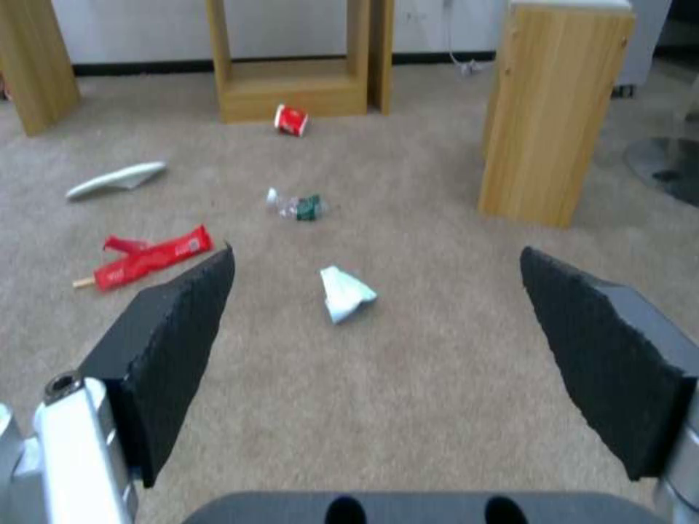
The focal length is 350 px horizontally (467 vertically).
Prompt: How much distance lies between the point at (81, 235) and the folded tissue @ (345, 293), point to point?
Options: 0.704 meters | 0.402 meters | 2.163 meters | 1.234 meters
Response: 0.704 meters

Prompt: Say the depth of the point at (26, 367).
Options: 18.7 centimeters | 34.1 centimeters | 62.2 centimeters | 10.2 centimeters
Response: 62.2 centimeters

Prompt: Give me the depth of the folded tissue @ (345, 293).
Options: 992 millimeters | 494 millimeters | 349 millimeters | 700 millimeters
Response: 700 millimeters

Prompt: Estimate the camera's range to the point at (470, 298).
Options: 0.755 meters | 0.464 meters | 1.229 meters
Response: 0.755 meters

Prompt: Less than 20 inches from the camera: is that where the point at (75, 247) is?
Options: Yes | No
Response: No

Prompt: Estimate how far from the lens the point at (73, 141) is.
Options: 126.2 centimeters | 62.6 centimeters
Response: 126.2 centimeters

